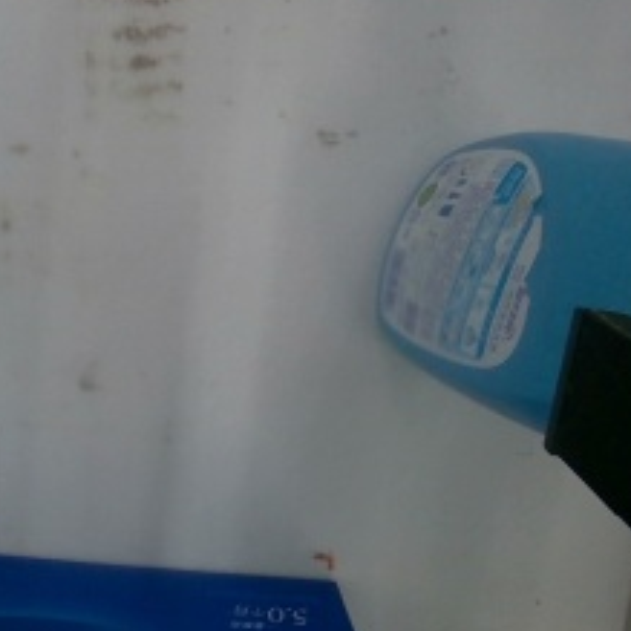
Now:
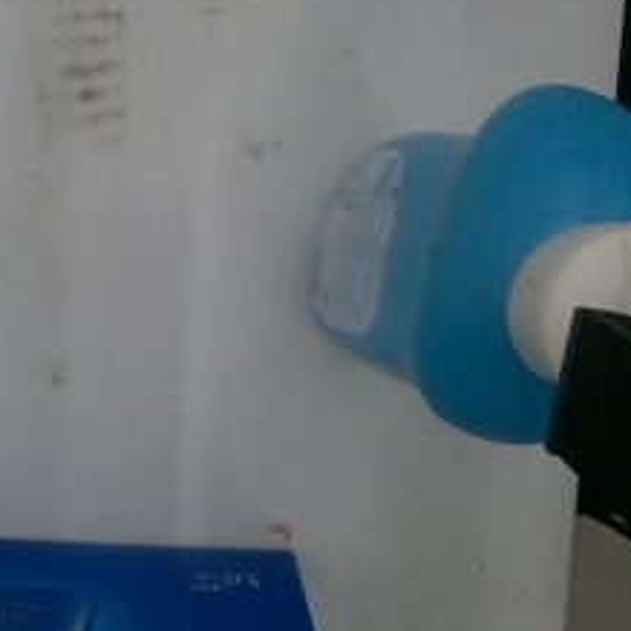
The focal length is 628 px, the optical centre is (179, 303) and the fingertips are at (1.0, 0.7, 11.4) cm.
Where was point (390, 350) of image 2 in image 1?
[534, 395]
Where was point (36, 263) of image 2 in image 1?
[69, 253]
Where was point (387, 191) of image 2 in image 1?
[520, 201]
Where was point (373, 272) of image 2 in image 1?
[504, 298]
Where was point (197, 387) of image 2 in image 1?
[242, 399]
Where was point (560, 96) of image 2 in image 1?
out of view
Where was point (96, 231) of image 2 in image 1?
[140, 220]
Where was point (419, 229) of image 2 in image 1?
[598, 256]
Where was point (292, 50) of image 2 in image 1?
[379, 26]
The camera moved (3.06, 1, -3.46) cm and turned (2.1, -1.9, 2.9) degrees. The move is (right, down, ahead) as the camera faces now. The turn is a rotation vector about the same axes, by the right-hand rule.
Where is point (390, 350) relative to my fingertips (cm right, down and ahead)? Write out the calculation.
In image 1: (534, 395)
Lens distortion: small
With the camera's turn undone = (534, 395) rotated by (-2.1, 1.9, -2.9) degrees = (569, 402)
Shift in x = 569 - 390 = 179 px
Pixels from centre = 569 - 179 = 390 px
Depth = (focal length × move right - pixels from centre × move ahead) / shift = (628 × 3.06 - 390 × (-3.46)) / 179 = (1921.68 - (-1349.4)) / 179 = 3271.08 / 179 = 18.3 cm
Right of the camera = (x - centre x) × depth / focal length = (390 - 179) × 18.3 / 628 = 6.1 cm
Down from the camera = (y - centre y) × depth / focal length = (350 - 303) × 18.3 / 628 = 1.4 cm
From the fingertips = (right, down, depth) - fingertips = (6.1, 1.4, 18.3) - (1.0, 0.7, 11.4) = (5.1, 0.7, 6.9) cm
Between the fingers? no
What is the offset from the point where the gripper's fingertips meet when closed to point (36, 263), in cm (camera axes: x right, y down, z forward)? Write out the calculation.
In image 1: (69, 253)
Lens distortion: small
With the camera's turn undone = (69, 253) rotated by (-2.1, 1.9, -2.9) degrees = (89, 281)
Shift in x = 89 - 36 = 53 px
Pixels from centre = 89 - 179 = -90 px
Depth = (focal length × move right - pixels from centre × move ahead) / shift = (628 × 3.06 - (-90) × (-3.46)) / 53 = (1921.68 - 311.4) / 53 = 1610.28 / 53 = 30.4 cm
Right of the camera = (x - centre x) × depth / focal length = (36 - 179) × 30.4 / 628 = -6.9 cm
Down from the camera = (y - centre y) × depth / focal length = (263 - 303) × 30.4 / 628 = -1.9 cm
From the fingertips = (right, down, depth) - fingertips = (-6.9, -1.9, 30.4) - (1.0, 0.7, 11.4) = (-7.9, -2.6, 19.0) cm
Between the fingers? no
